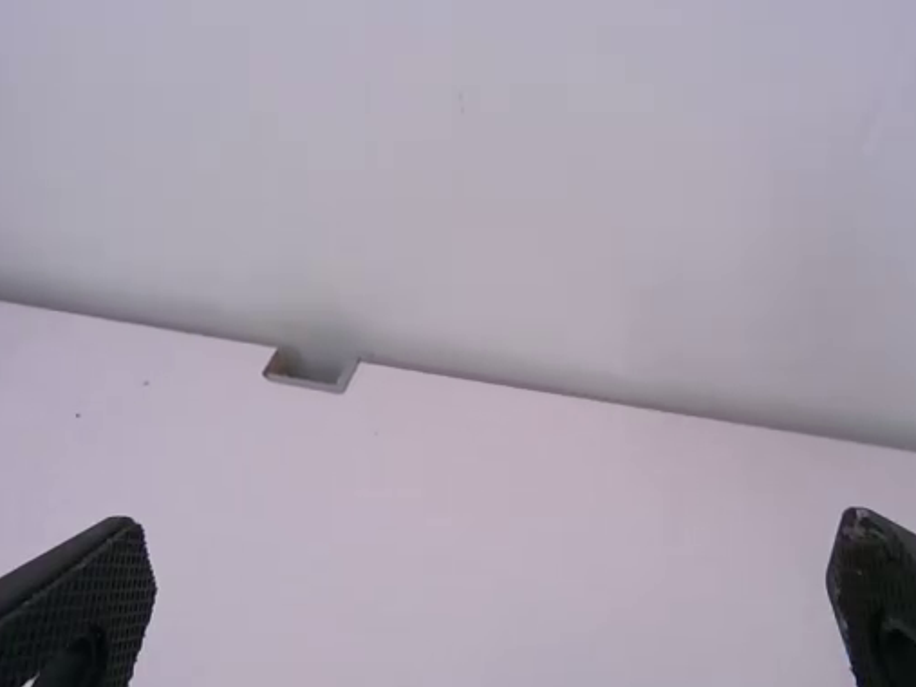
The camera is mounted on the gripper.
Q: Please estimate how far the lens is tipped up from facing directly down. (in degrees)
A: 45
